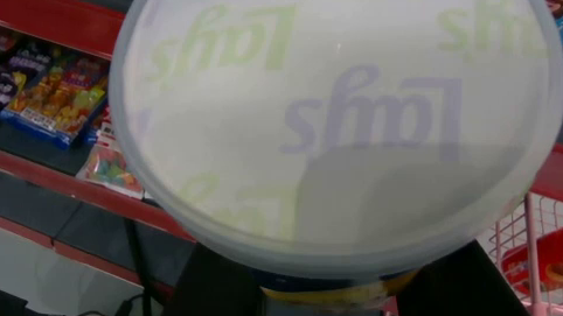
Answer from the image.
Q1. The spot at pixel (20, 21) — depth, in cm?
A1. 33.2 centimetres

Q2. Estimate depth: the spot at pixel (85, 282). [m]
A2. 1.079 metres

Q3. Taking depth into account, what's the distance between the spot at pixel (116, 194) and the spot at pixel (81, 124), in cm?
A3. 15.6 centimetres

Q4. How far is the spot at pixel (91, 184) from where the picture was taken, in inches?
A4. 26.9 inches

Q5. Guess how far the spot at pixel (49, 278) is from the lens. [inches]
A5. 42.8 inches

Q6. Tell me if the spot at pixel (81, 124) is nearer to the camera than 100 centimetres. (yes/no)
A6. yes

